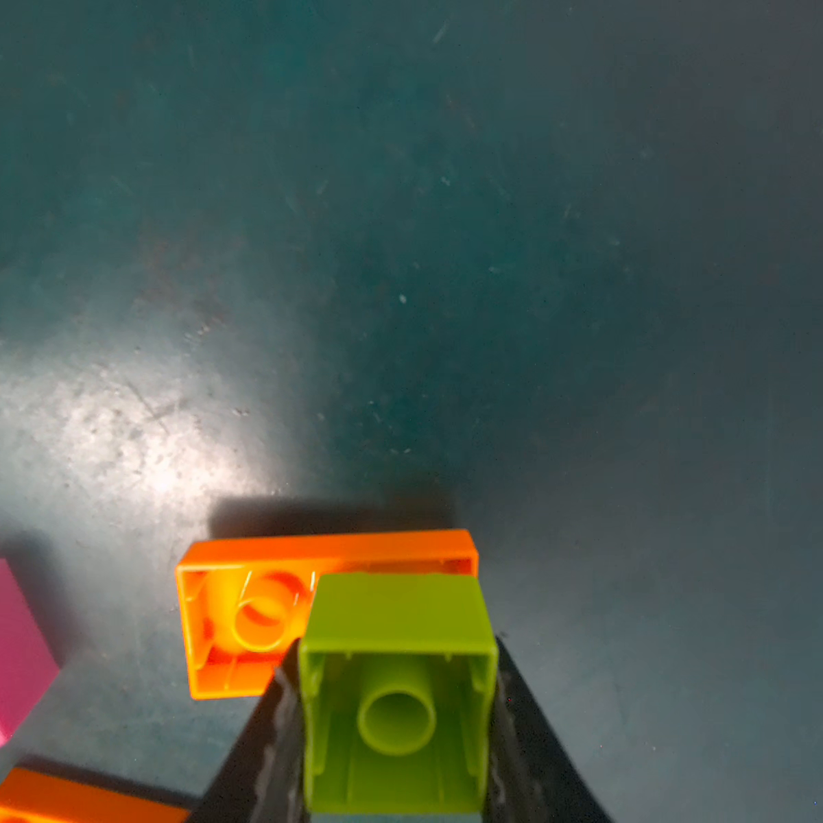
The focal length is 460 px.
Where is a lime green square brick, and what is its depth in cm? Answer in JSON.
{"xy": [398, 647], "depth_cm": 7.5}
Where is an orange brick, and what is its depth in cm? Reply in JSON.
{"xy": [247, 584], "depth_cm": 10.1}
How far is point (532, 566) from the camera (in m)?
0.122
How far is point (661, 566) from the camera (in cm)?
12.4
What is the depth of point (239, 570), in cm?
10.1
